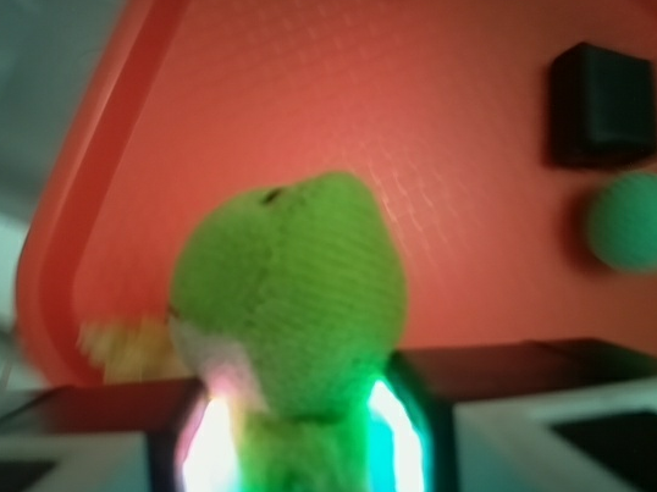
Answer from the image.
Looking at this photo, what's the depth of the red tray at <333, 76>? approximately 19 cm
Compute the depth of the point at <299, 92> in camera coordinates. approximately 18 cm
distance camera the point at <489, 145> approximately 19 cm
What depth would a depth sensor at the camera report for the point at <29, 244>? approximately 15 cm
What's the depth to the point at <500, 193>? approximately 19 cm
Straight-line distance, the red tray at <333, 76> to the point at <489, 145>? approximately 8 cm
Which one is more distant from the lens: the point at <655, 34> or the point at <189, 33>? the point at <655, 34>
Give me the direct distance from the point at <29, 244> to the point at <299, 92>. approximately 13 cm
